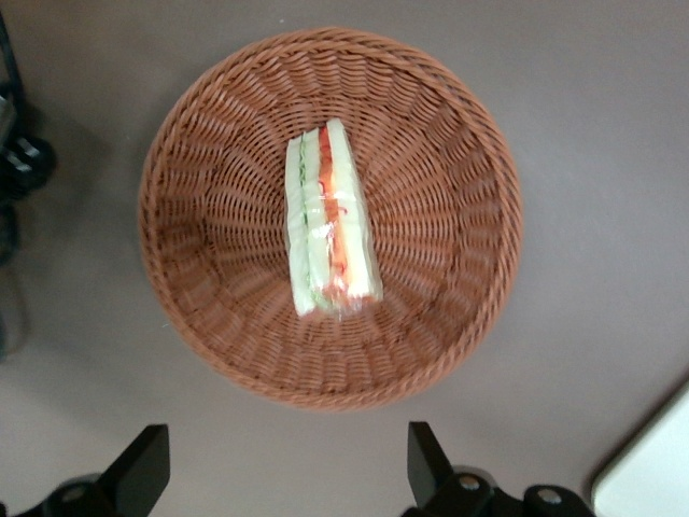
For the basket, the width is two hundred eighty-seven millimetres.
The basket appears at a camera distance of three hundred thirty-eight millimetres.
